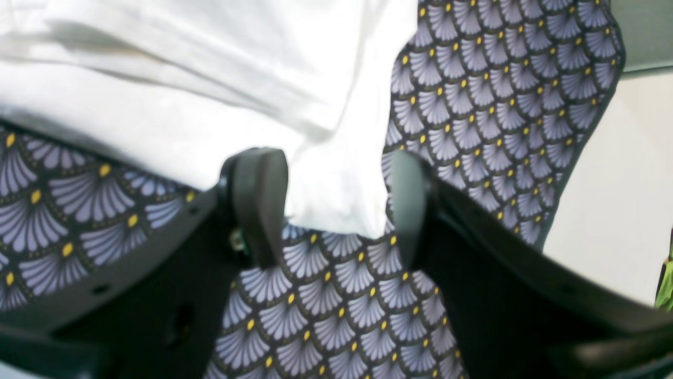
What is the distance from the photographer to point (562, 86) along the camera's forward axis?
266 millimetres

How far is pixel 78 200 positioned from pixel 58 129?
0.033 meters

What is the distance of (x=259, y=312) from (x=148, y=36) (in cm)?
15.6

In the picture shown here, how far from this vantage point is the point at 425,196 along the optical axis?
0.084 m

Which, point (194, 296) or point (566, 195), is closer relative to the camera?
point (194, 296)

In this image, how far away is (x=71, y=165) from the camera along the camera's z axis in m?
0.132

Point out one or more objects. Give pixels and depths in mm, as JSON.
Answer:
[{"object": "T-shirt", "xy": [336, 199], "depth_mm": 163}]

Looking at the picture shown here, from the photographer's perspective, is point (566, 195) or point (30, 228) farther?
point (566, 195)

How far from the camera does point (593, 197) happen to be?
1.076ft

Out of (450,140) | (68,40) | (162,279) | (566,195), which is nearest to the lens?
(162,279)

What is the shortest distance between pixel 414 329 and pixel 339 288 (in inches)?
2.94

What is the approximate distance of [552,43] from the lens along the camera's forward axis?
0.859 ft

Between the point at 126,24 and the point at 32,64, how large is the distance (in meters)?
0.042

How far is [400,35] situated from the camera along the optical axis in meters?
0.196

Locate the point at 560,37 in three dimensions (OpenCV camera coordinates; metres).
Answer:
(0.205, -0.140, 0.262)

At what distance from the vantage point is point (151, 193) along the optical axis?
14.6 cm

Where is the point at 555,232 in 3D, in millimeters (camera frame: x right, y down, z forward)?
(226, 44, 296)

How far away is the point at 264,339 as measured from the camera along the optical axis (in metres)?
0.176
